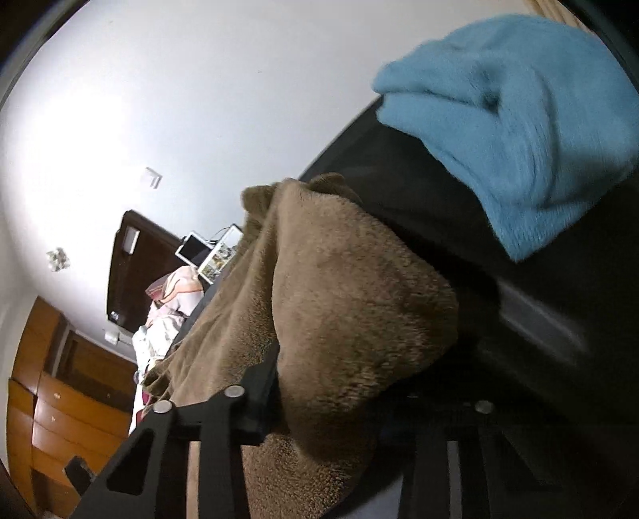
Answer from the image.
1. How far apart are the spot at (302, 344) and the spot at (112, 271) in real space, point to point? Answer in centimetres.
185.9 centimetres
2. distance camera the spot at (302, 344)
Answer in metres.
0.090 metres
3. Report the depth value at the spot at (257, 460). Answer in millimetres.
80 millimetres
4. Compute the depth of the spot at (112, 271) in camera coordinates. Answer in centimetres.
123.9 centimetres
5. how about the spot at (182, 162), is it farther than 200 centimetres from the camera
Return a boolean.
false
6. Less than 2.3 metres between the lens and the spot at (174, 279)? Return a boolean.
true
